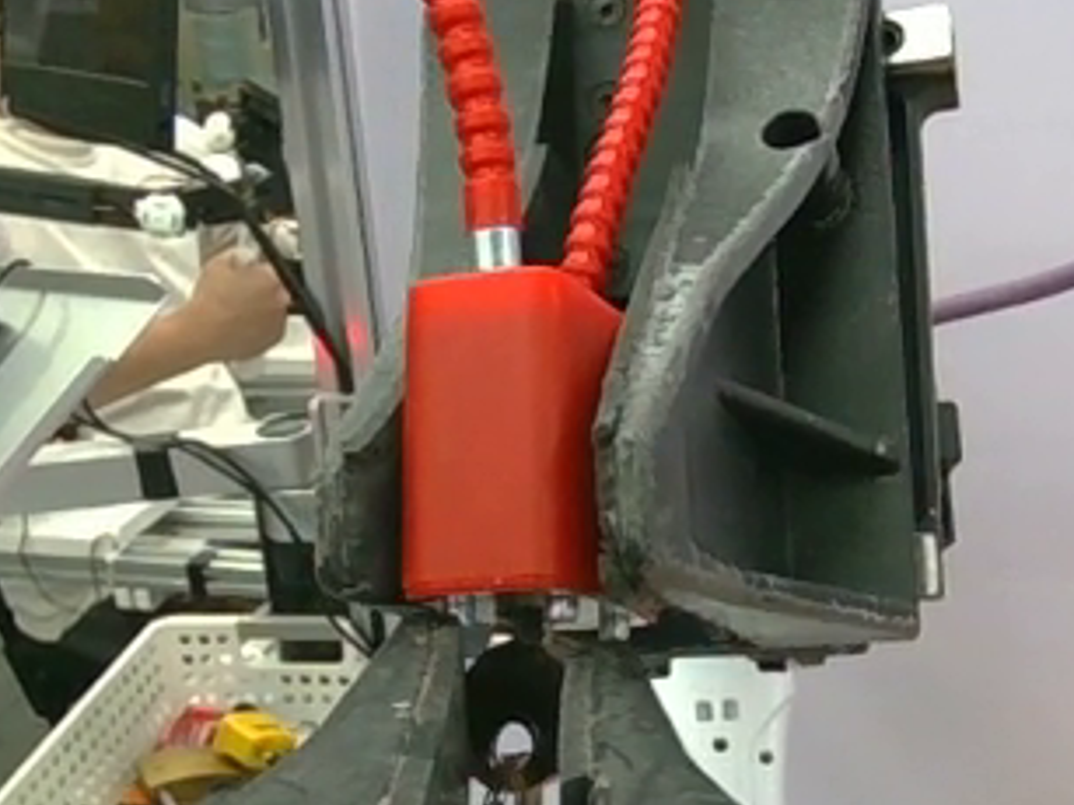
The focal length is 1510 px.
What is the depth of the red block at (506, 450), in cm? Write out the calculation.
Actual size: about 3.0 cm
Edge pixels: (500, 593), (515, 271)
Size in the image = sqrt((515 - 500)^2 + (593 - 271)^2) = 322 px
Depth = focal length * actual size / size in the image = 1510 * 3.0 / 322 = 14.1 cm
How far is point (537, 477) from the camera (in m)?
0.135
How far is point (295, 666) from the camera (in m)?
1.120
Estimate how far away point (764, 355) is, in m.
0.194
